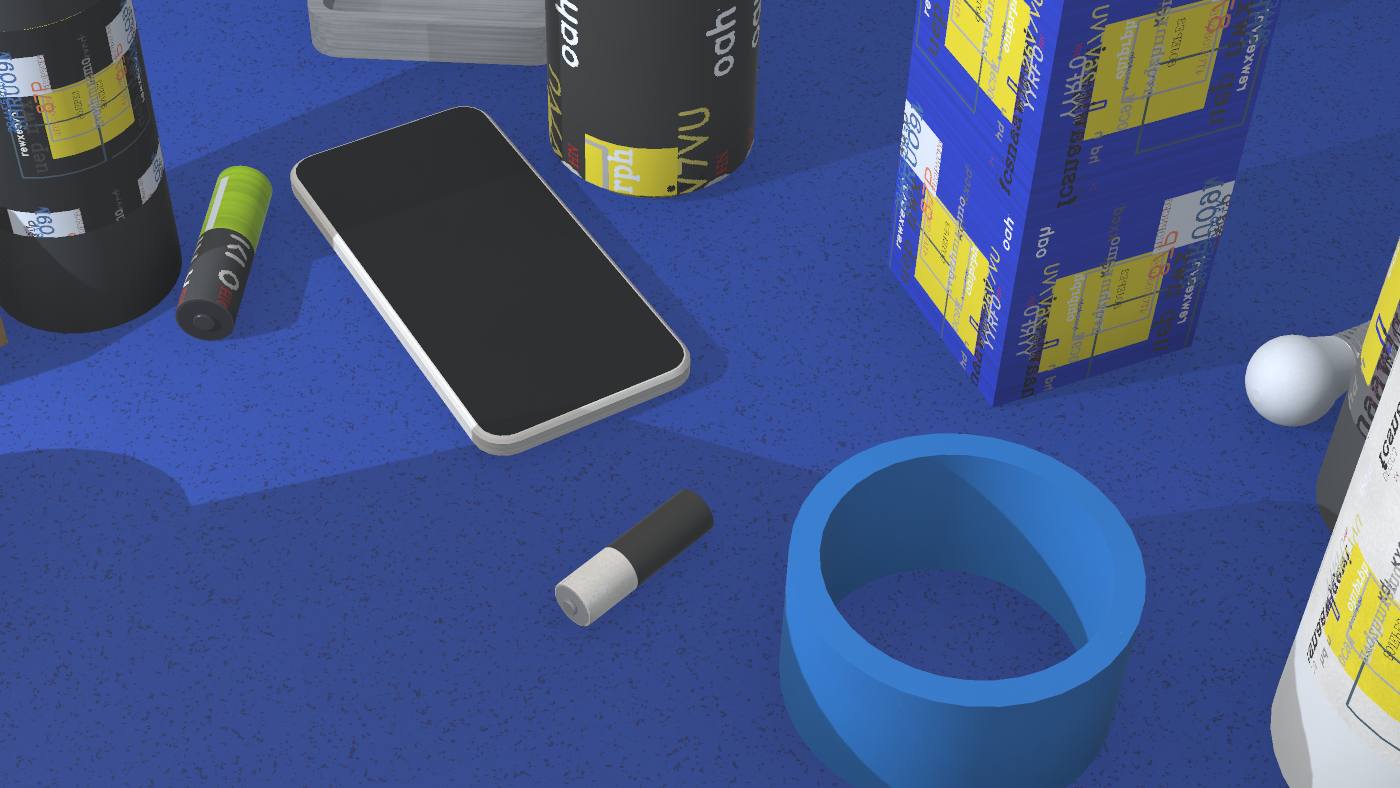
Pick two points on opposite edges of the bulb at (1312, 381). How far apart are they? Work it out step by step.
True size ≈ 2.5 cm
Opposite edges: (1304, 336), (1319, 417)
Apparent size = sqrt((1319 - 1304)^2 + (417 - 336)^2) = 82 px
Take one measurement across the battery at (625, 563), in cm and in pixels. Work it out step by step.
True size ≈ 5.3 cm
Opposite edges: (564, 611), (705, 502)
Apparent size = sqrt((705 - 564)^2 + (611 - 502)^2) = 178 px
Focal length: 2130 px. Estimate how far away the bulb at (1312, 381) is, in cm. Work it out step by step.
Distance from the camera = focal length * true size / apparent size = 2130 * 2.5 / 82 = 64.9 cm
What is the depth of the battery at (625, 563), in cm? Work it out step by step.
Distance from the camera = focal length * true size / apparent size = 2130 * 5.3 / 178 = 63.4 cm
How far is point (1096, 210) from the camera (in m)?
0.612
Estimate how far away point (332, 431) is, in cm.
64.3
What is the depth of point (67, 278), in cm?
65.3
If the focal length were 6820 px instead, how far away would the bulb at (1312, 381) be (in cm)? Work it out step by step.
Distance from the camera = focal length * true size / apparent size = 6820 * 2.5 / 82 = 207.9 cm
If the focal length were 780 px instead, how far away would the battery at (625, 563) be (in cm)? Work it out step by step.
Distance from the camera = focal length * true size / apparent size = 780 * 5.3 / 178 = 23.2 cm
